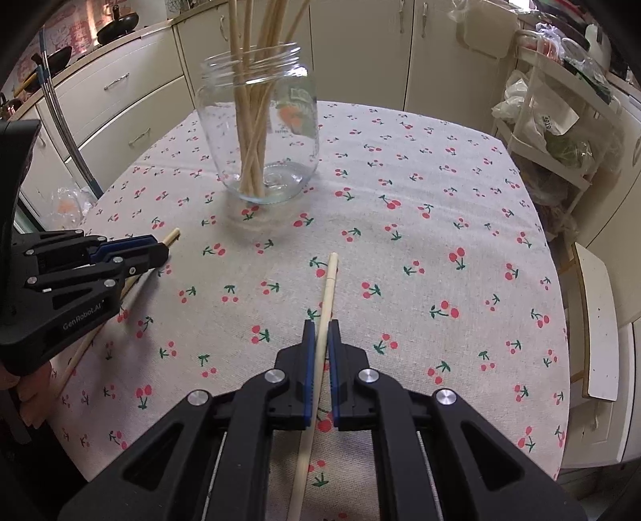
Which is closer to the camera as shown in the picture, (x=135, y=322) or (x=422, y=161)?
(x=135, y=322)

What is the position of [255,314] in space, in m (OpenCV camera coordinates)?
(-0.039, 0.027, 0.139)

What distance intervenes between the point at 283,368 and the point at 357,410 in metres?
0.033

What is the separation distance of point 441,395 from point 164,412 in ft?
0.460

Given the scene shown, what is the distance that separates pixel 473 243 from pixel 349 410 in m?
0.153

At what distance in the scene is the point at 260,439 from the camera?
5.0 cm

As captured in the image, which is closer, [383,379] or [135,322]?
[383,379]

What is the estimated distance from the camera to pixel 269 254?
0.536 feet

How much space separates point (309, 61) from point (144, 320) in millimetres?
1043

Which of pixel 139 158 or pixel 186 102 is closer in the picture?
pixel 139 158

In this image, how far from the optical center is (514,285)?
13.8 centimetres

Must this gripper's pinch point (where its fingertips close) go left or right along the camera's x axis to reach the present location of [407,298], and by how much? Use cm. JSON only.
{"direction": "right", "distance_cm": 5.0}

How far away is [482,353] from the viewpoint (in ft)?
0.380

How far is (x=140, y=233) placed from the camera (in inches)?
7.15

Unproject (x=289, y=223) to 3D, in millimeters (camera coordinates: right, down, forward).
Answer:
(-24, -33, 177)

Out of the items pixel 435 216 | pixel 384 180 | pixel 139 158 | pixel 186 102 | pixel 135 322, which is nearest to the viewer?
pixel 135 322

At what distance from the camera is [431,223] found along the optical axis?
17.2 centimetres

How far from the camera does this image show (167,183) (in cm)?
21.9

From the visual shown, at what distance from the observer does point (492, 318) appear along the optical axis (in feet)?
0.418

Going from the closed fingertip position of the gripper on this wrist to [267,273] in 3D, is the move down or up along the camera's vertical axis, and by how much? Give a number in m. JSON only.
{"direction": "up", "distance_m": 0.033}

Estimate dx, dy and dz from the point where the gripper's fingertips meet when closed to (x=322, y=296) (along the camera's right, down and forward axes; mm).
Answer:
(-1, -20, 15)

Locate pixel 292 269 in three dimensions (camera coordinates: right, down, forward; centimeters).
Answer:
(-1.9, 0.1, 15.6)

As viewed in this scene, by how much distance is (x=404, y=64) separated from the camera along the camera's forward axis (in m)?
0.612

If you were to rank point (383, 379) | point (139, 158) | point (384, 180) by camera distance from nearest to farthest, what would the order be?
point (383, 379)
point (384, 180)
point (139, 158)

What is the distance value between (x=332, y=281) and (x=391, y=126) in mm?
225

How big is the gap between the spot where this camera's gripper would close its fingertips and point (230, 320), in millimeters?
57

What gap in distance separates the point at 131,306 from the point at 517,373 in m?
0.264
